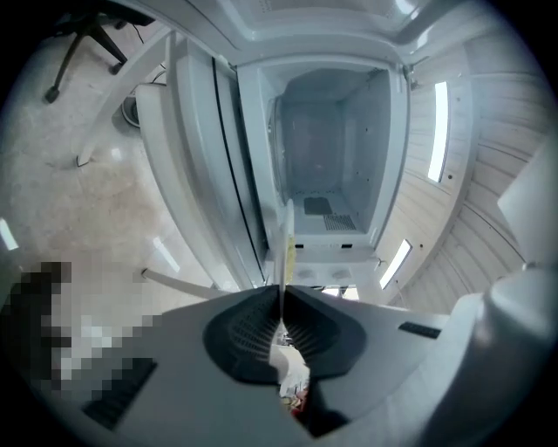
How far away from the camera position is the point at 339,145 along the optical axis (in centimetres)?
33.1

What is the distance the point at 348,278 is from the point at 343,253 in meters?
0.057

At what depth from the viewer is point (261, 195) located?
23.0 centimetres

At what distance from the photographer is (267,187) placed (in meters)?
0.220

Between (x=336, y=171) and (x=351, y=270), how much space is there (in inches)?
11.51

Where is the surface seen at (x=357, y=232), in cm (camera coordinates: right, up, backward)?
(15.0, -2.2, -23.3)

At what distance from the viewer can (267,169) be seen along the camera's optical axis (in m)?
0.204

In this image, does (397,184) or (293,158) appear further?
(293,158)

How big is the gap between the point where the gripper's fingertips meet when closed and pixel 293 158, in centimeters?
36.9

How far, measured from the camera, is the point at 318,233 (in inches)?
9.88

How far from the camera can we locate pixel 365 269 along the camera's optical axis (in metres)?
0.223

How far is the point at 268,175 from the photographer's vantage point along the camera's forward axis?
8.23 inches

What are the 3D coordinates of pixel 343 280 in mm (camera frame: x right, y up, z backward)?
(133, -124, -243)

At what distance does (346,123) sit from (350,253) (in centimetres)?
33.4

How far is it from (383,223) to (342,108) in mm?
317

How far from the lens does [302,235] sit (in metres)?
0.253

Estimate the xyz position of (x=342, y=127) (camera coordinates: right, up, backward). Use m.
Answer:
(0.173, 0.260, -0.300)

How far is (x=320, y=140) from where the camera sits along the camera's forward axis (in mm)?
336

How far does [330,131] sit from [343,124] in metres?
0.040

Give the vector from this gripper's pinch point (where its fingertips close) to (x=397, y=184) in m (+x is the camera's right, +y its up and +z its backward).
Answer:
(0.170, 0.109, -0.046)

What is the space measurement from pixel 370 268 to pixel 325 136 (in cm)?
35.5
